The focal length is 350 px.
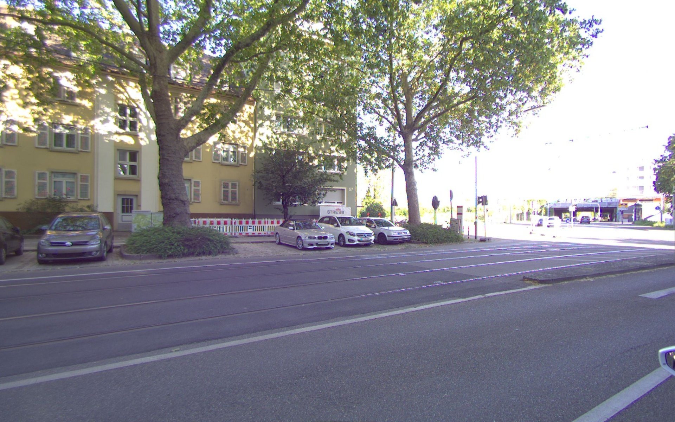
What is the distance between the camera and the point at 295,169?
24.9m

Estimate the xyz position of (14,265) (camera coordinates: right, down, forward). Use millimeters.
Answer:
(-9458, 1452, 10052)

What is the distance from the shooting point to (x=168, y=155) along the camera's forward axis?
46.0 feet

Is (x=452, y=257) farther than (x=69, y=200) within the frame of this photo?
No

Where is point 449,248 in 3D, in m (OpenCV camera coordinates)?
(4.74, 1.44, 14.95)

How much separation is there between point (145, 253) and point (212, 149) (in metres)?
15.6

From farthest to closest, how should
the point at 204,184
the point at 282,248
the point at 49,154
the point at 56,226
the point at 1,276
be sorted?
the point at 204,184
the point at 49,154
the point at 282,248
the point at 56,226
the point at 1,276

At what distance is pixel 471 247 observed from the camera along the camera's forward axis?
49.9ft

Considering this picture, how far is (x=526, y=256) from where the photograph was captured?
11850mm

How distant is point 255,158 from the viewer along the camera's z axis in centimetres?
2769

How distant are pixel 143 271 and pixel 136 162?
18132 millimetres

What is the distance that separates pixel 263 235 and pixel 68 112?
14.3m

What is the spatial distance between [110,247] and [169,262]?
19.0 ft

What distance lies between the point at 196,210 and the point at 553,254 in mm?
22682

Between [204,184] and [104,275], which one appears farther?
[204,184]

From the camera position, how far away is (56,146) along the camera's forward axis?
69.7 ft

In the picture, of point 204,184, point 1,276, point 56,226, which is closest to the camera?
point 1,276

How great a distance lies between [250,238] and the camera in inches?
737

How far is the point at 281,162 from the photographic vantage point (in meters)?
27.5

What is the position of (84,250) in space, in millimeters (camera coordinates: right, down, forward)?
(-8097, 1132, 10966)

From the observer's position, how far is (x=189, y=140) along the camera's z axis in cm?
1502

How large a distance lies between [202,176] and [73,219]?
14.6 m

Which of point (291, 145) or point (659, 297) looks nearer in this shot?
point (659, 297)
